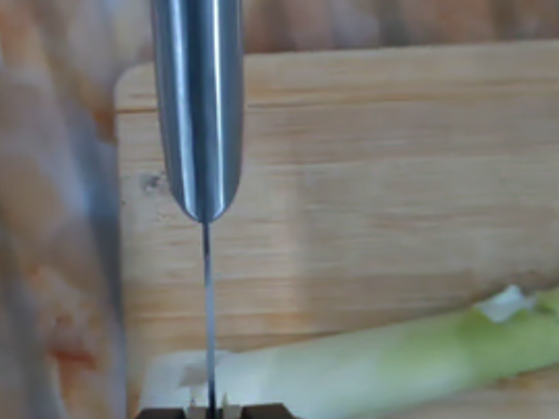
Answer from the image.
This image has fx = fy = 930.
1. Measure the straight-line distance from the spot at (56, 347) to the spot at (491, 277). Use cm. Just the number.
16.0
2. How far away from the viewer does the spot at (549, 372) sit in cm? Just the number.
33.5
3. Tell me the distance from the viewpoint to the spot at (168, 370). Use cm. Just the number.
32.3
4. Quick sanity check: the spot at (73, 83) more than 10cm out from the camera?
Yes.
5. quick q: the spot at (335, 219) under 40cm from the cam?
Yes.
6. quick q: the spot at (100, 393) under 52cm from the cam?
Yes.
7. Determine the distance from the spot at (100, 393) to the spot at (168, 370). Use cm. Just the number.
3.9
